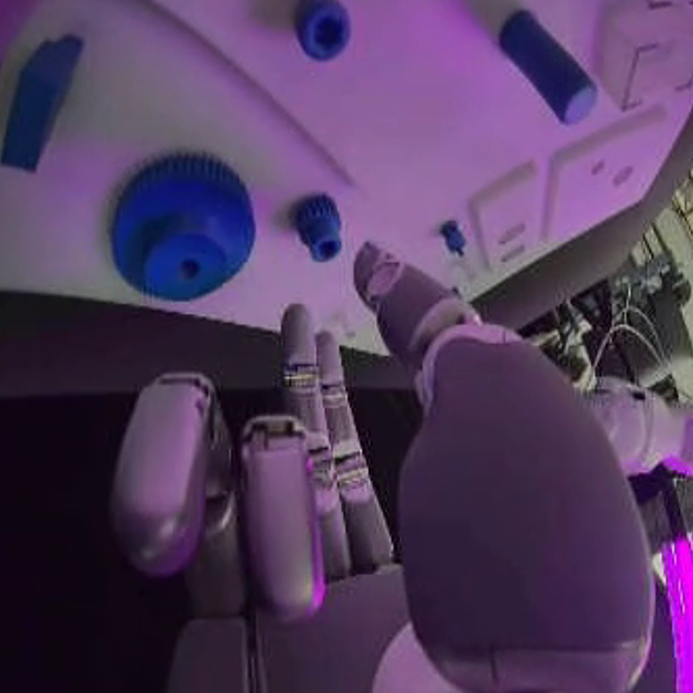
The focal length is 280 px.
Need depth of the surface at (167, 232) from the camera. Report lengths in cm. 9.5 centimeters
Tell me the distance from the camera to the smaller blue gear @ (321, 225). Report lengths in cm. 14.0 centimeters
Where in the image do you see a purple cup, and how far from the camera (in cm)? not in the image
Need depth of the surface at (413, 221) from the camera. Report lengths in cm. 18.3 centimeters
